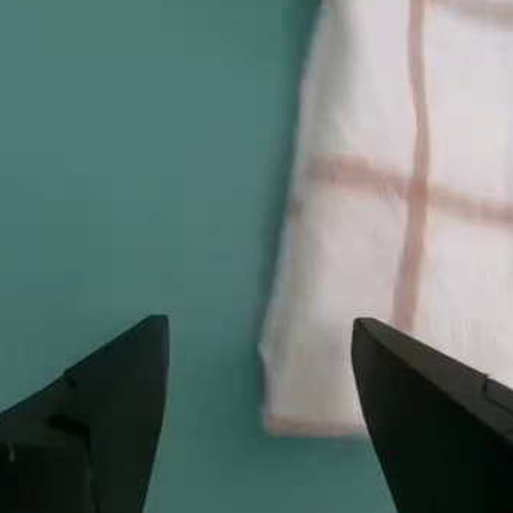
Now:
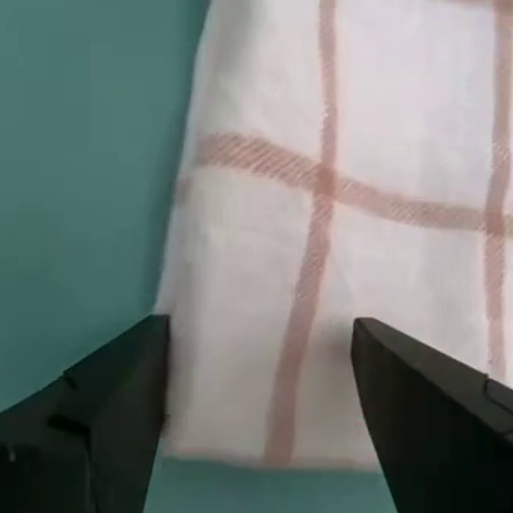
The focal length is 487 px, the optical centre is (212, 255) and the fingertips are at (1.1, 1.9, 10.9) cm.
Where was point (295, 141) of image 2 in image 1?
[390, 157]
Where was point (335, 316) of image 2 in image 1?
[430, 308]
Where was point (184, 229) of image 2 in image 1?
[295, 239]
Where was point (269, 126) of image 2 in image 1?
[367, 144]
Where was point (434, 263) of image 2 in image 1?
out of view
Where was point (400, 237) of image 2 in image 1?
[488, 239]
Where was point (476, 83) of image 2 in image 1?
out of view
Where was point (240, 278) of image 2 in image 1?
[347, 279]
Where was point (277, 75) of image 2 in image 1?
[373, 102]
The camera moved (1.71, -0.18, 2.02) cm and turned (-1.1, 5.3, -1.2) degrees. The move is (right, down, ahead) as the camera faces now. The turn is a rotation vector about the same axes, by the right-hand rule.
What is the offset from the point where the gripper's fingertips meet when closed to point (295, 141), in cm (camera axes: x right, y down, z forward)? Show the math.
Match in image 1: (390, 157)
Lens distortion: small
Without the rotation = (390, 157) rotated by (1.1, -5.3, 1.2) degrees = (343, 153)
Disparity in x = 343 − 295 = 48 px
Pixels from centre = 343 − 212 = 131 px
Depth = (focal length × move right − pixels from centre × move ahead) / disparity = (487 × 1.71 − 131 × 2.02) / 48 = (832.77 − 264.62) / 48 = 568.15 / 48 = 11.8 cm
Right of the camera = (x − centre x) × depth / focal length = (295 − 212) × 11.8 / 487 = 2.0 cm
Down from the camera = (y − centre y) × depth / focal length = (141 − 255) × 11.8 / 487 = -2.8 cm
From the fingertips = (right, down, depth) − fingertips = (2.0, -2.8, 11.8) − (1.1, 1.9, 10.9) = (0.9, -4.7, 0.9) cm
Would closing now pinch that exact spot? no
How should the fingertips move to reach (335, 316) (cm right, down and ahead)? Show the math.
Match in image 1: (430, 308)
Lens distortion: small
Without the rotation = (430, 308) rotated by (1.1, -5.3, 1.2) degrees = (377, 301)
Disparity in x = 377 − 335 = 42 px
Pixels from centre = 377 − 212 = 165 px
Depth = (focal length × move right − pixels from centre × move ahead) / disparity = (487 × 1.71 − 165 × 2.02) / 42 = (832.77 − 333.3) / 42 = 499.47 / 42 = 11.9 cm
Right of the camera = (x − centre x) × depth / focal length = (335 − 212) × 11.9 / 487 = 3.0 cm
Down from the camera = (y − centre y) × depth / focal length = (316 − 255) × 11.9 / 487 = 1.5 cm
From the fingertips = (right, down, depth) − fingertips = (3.0, 1.5, 11.9) − (1.1, 1.9, 10.9) = (1.9, -0.4, 1.0) cm
Would closing now pinch that exact spot? maybe
